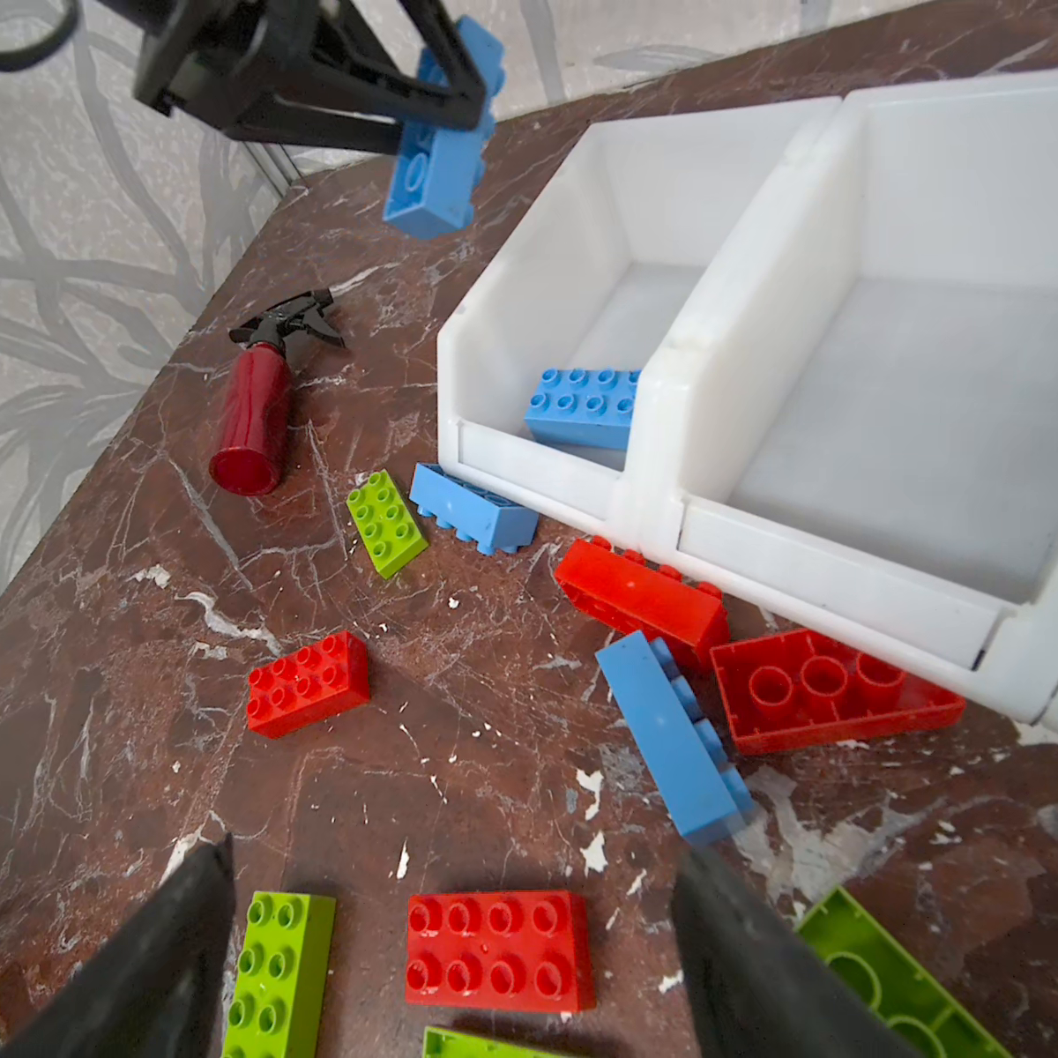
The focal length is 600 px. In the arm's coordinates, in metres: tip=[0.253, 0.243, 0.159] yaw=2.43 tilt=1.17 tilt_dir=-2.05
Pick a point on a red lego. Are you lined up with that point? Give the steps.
Red lego: at (498, 949)
Spot straight below the gripper: (652, 942)
Error right in the picture ≈ -0.048 m
Error up in the picture ≈ -0.001 m
Picture right, in the arm's axes = (cos(yaw), sin(yaw)) = (cos(2.43), sin(2.43)) = (-0.757, 0.653)
Picture up, in the arm's axes = (-sin(yaw), cos(yaw)) = (-0.653, -0.757)
Move = error right × picture right + error up × picture up = -0.048 × (-0.757, 0.653) + (-0.001) × (-0.653, -0.757) = (0.037, -0.031) m
Goal = tip + move = (0.253, 0.243) + (0.037, -0.031) = (0.290, 0.212) m
Distance to move = √(0.037² + (-0.031)²) = 0.048 m
Lined up (within 0.02 m)? 0.048 ≥ 0.02, so no
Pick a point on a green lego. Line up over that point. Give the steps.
Green lego: at (286, 942)
Spot straight below the gripper: (652, 942)
Error right in the picture ≈ -0.141 m
Error up in the picture ≈ 0.005 m
Picture right, in the arm's axes = (cos(yaw), sin(yaw)) = (cos(2.43), sin(2.43)) = (-0.757, 0.653)
Picture up, in the arm's axes = (-sin(yaw), cos(yaw)) = (-0.653, -0.757)
Move = error right × picture right + error up × picture up = -0.141 × (-0.757, 0.653) + 0.005 × (-0.653, -0.757) = (0.103, -0.096) m
Goal = tip + move = (0.253, 0.243) + (0.103, -0.096) = (0.356, 0.147) m
Distance to move = √(0.103² + (-0.096)²) = 0.141 m
Lined up to begin with (within 0.02 m)? 0.141 ≥ 0.02, so no
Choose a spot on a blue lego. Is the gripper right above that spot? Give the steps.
Blue lego: at (704, 791)
Spot straight below the gripper: (652, 942)
Error right in the picture ≈ 0.031 m
Error up in the picture ≈ 0.035 m
Picture right, in the arm's axes = (cos(yaw), sin(yaw)) = (cos(2.43), sin(2.43)) = (-0.757, 0.653)
Picture up, in the arm's axes = (-sin(yaw), cos(yaw)) = (-0.653, -0.757)
Move = error right × picture right + error up × picture up = 0.031 × (-0.757, 0.653) + 0.035 × (-0.653, -0.757) = (-0.046, -0.006) m
Goal = tip + move = (0.253, 0.243) + (-0.046, -0.006) = (0.207, 0.237) m
Distance to move = √((-0.046)² + (-0.006)²) = 0.046 m
Lined up (within 0.02 m)? 0.046 ≥ 0.02, so no
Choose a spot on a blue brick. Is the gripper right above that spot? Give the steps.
Blue brick: at (487, 519)
Spot straight below the gripper: (652, 942)
Error right in the picture ≈ -0.037 m
Error up in the picture ≈ 0.157 m
Picture right, in the arm's axes = (cos(yaw), sin(yaw)) = (cos(2.43), sin(2.43)) = (-0.757, 0.653)
Picture up, in the arm's axes = (-sin(yaw), cos(yaw)) = (-0.653, -0.757)
Move = error right × picture right + error up × picture up = -0.037 × (-0.757, 0.653) + 0.157 × (-0.653, -0.757) = (-0.075, -0.143) m
Goal = tip + move = (0.253, 0.243) + (-0.075, -0.143) = (0.178, 0.100) m
Distance to move = √((-0.075)² + (-0.143)²) = 0.161 m
Lined up (within 0.02 m)? 0.161 ≥ 0.02, so no
